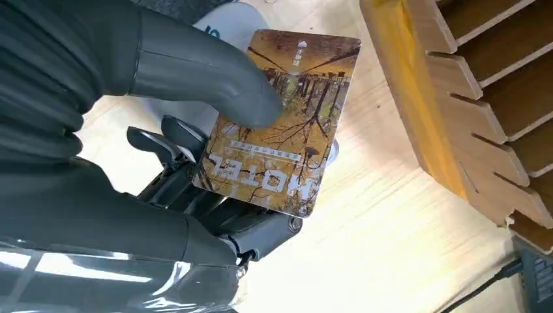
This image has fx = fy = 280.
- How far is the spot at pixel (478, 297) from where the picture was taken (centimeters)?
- ~37.1 centimeters
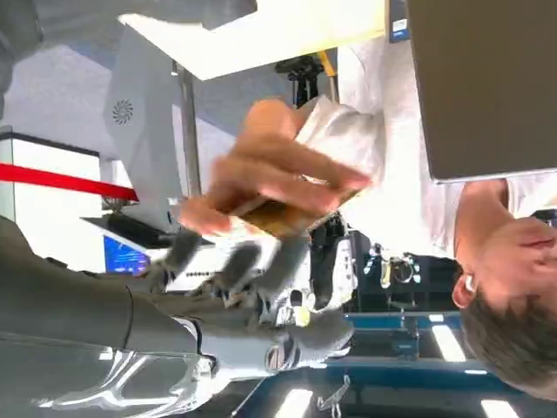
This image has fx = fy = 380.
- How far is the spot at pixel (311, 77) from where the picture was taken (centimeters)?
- ~230.4 centimeters
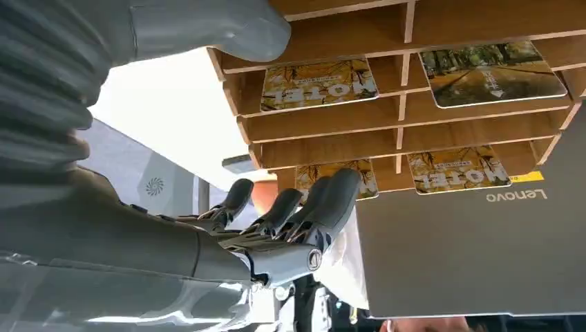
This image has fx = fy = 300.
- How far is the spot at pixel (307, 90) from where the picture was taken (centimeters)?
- ~13.6 centimeters
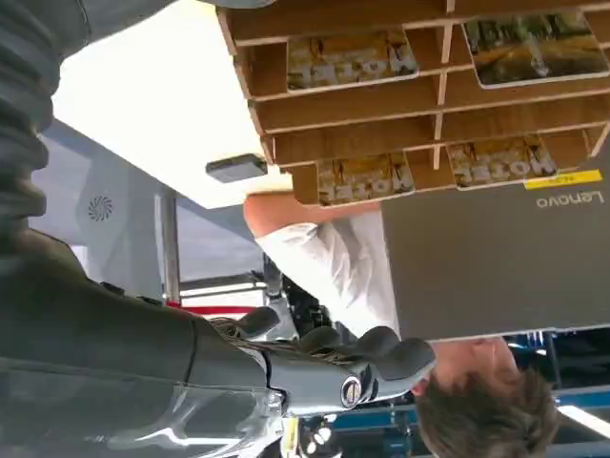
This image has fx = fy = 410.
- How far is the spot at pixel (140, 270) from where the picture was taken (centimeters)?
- ~141.3 centimeters
